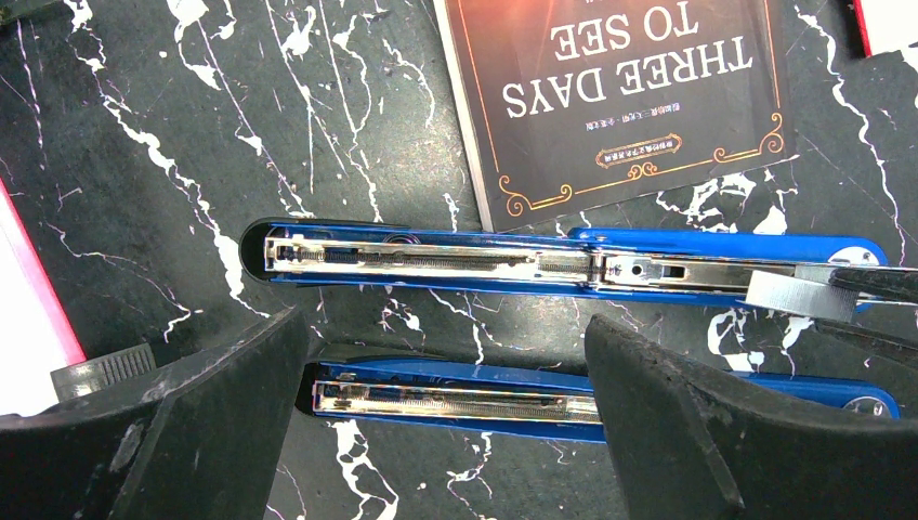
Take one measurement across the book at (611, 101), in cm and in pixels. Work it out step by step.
Actual size ≈ 14.3 cm
Endpoints: (459, 116), (785, 84)
Size in pixels = sqrt((785 - 459)^2 + (116 - 84)^2) = 328 px
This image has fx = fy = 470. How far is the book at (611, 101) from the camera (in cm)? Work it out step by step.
Distance = focal length * actual size / size in pixels = 470 * 14.3 / 328 = 20.5 cm
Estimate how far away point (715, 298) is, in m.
0.199
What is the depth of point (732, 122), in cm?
20.1
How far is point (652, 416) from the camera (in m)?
0.099
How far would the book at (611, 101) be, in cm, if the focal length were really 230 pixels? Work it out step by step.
Distance = focal length * actual size / size in pixels = 230 * 14.3 / 328 = 10.0 cm
